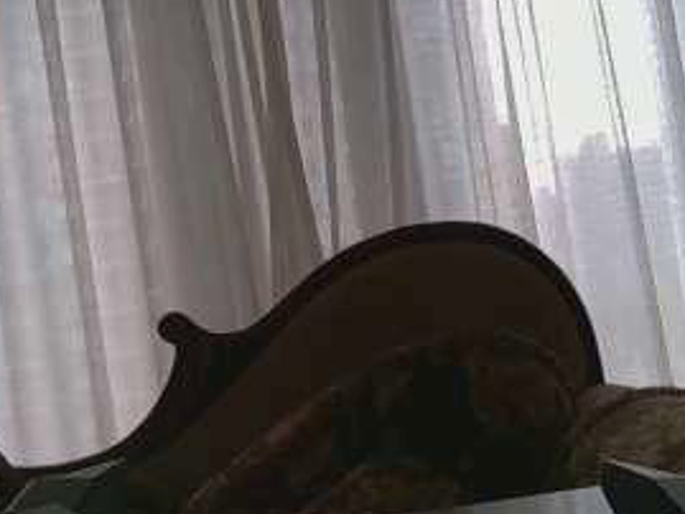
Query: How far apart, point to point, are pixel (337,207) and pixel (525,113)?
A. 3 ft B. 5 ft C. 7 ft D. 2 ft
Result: D
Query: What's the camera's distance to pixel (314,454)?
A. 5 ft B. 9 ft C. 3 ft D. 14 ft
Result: A
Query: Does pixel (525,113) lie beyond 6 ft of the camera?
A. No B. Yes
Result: B
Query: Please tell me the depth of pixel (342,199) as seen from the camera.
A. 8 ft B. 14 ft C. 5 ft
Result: A
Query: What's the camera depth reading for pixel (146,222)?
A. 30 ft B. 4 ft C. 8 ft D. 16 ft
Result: C
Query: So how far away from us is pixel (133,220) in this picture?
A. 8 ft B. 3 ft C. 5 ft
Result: A
